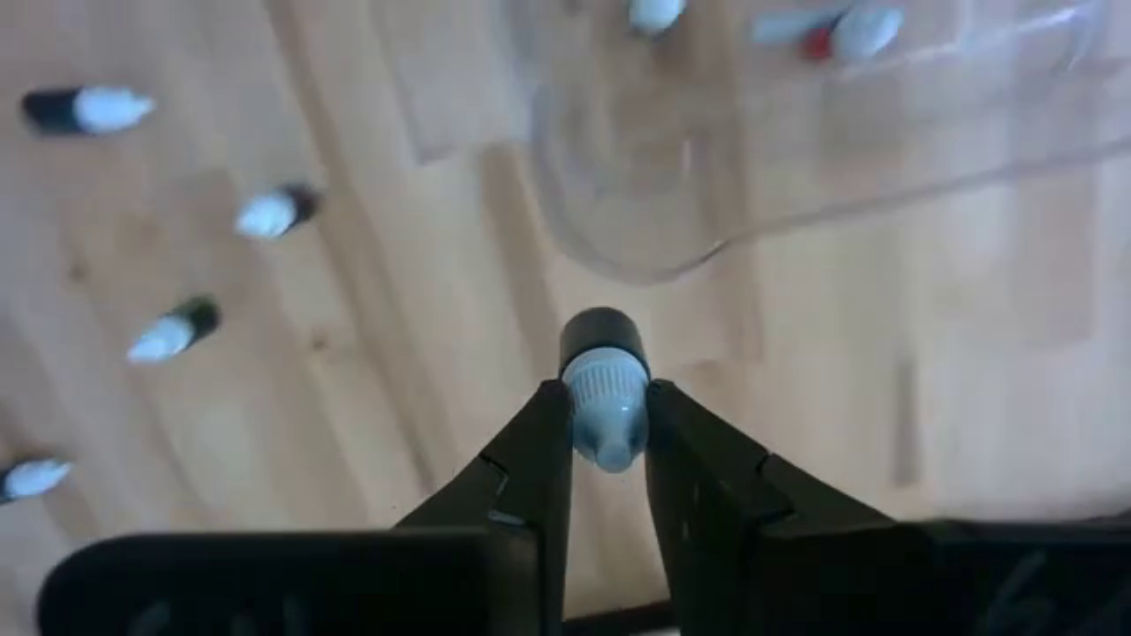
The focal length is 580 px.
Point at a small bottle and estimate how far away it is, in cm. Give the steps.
Pixel: (83, 108)
Endpoints: (88, 87), (88, 135)
Span in pixels = 135 - 87 = 48 px
True span ≈ 2.0 cm
Distance = focal length * true span / span in pixels = 580 * 2.0 / 48 = 24.2 cm
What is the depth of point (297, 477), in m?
0.319
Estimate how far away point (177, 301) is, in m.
0.285
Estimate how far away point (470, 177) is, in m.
0.266
